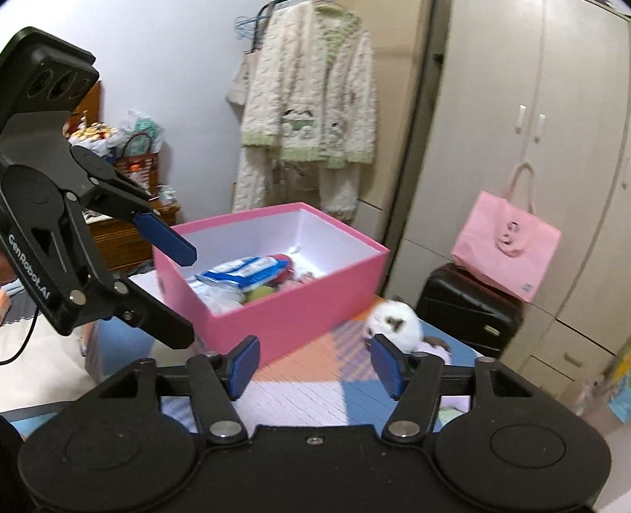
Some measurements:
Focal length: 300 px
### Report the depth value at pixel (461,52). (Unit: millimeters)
791 mm

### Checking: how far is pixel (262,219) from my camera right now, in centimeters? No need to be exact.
50 cm

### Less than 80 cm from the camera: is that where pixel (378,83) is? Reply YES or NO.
NO

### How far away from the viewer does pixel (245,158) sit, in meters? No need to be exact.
1.03 m

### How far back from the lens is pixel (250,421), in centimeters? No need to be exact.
28 cm

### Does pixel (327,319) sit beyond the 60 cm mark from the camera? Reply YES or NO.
NO

